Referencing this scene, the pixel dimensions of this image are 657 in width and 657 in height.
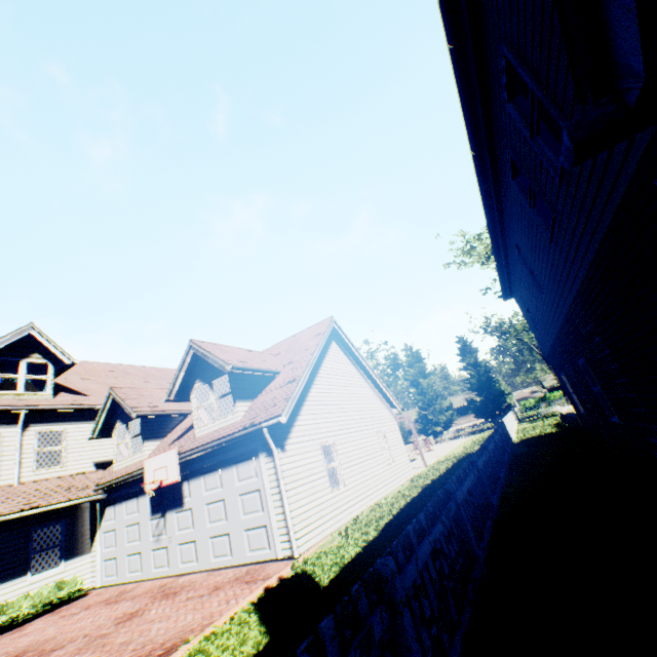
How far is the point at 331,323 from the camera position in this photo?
14.7m

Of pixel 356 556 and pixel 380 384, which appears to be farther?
pixel 380 384

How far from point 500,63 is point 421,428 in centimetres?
4377

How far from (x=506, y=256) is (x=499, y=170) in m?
5.14

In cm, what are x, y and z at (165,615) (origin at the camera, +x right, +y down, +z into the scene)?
(-357, 629, 720)

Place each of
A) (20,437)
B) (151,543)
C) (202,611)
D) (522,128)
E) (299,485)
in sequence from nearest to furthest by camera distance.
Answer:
(522,128)
(202,611)
(299,485)
(151,543)
(20,437)

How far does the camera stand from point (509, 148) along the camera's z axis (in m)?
5.71

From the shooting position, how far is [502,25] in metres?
3.90

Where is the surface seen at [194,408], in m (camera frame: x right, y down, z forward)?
(-4.74, 2.81, 11.62)

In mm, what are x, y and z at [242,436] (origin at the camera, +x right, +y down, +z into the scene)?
(-2509, 3171, 9617)

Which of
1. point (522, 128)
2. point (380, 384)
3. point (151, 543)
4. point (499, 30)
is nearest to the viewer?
point (499, 30)

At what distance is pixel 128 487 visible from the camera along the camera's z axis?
40.5 ft

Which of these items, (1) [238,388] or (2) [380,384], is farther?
(2) [380,384]

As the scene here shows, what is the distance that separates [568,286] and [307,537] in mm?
8578

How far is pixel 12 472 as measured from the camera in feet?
38.9

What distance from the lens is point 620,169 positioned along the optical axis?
3014 millimetres

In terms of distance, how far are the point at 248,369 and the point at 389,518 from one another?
5.98 meters

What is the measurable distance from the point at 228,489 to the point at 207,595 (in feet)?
8.88

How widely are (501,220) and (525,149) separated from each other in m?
4.56

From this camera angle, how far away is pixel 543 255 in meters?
6.99

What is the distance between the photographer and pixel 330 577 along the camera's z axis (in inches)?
241

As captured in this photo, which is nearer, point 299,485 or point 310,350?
point 299,485

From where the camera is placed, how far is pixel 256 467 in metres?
9.61
